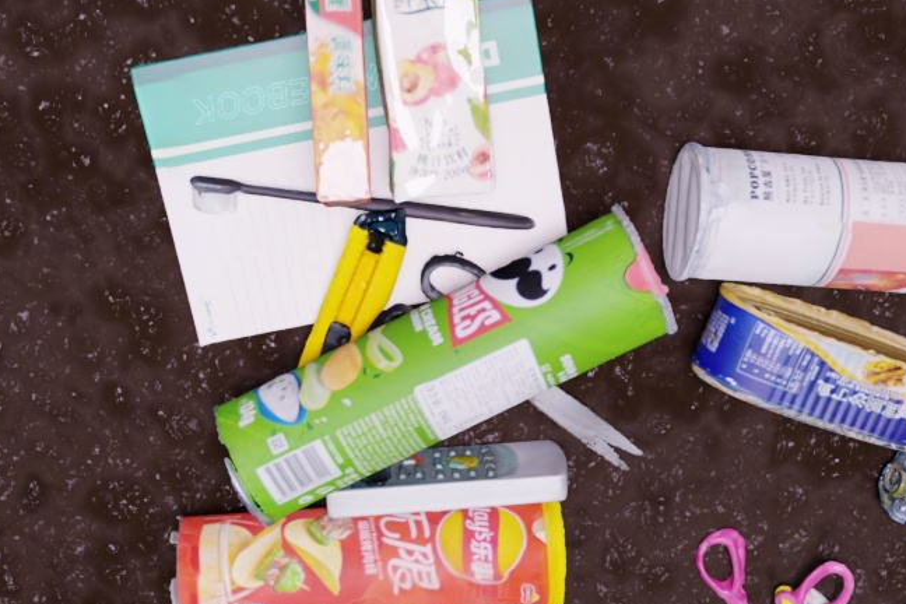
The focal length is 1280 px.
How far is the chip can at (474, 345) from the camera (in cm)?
66.0
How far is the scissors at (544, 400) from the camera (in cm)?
72.0
